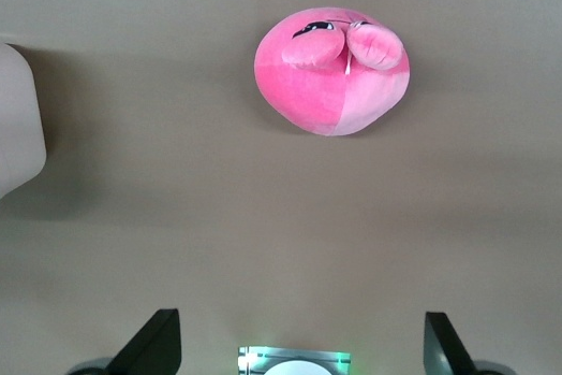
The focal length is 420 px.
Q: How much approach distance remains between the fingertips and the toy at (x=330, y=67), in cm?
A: 26.3 centimeters
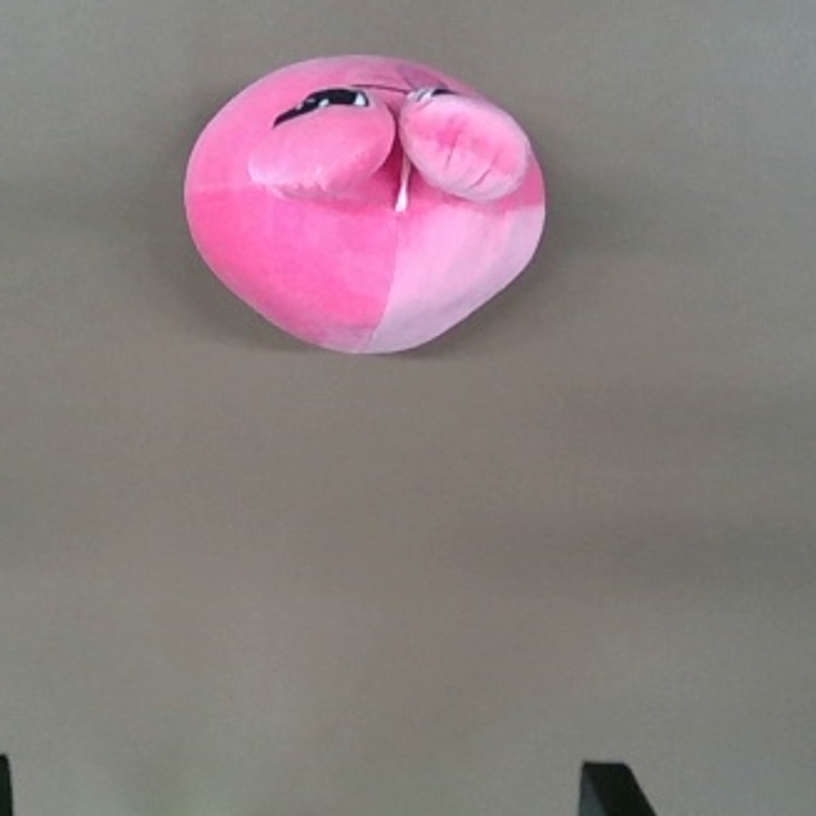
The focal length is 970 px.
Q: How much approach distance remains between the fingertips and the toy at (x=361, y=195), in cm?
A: 26.4 centimeters
